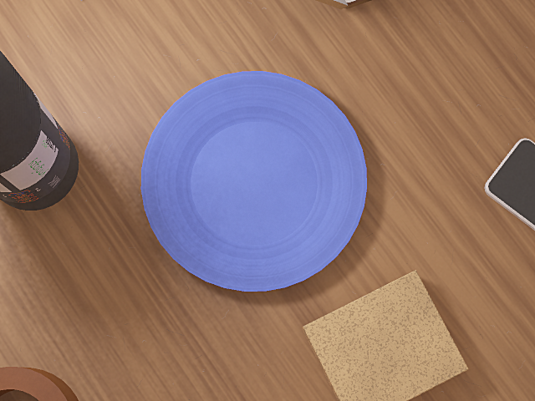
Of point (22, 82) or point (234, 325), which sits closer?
point (22, 82)

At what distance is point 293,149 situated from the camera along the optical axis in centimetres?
88.2

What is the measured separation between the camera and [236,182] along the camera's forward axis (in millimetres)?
875

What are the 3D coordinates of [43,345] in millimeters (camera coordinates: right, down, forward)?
(-207, 134, 848)

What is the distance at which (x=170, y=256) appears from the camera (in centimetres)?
86.5

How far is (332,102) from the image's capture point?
2.862 ft

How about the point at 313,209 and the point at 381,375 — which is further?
the point at 313,209

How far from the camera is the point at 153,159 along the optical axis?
86.3 centimetres

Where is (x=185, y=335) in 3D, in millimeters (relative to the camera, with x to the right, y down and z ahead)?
(-76, 125, 851)

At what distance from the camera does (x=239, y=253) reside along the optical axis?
2.816 ft

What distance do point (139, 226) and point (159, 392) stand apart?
15.5 centimetres

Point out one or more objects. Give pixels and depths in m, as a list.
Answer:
- plate (253, 181): 0.875 m

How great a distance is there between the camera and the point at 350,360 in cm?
81.8

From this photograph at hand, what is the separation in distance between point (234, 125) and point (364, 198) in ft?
0.475

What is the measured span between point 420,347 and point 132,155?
325 mm

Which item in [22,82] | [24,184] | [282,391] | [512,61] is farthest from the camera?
[512,61]

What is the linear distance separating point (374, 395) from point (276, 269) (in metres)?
0.144

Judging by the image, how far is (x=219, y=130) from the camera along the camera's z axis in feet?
2.902
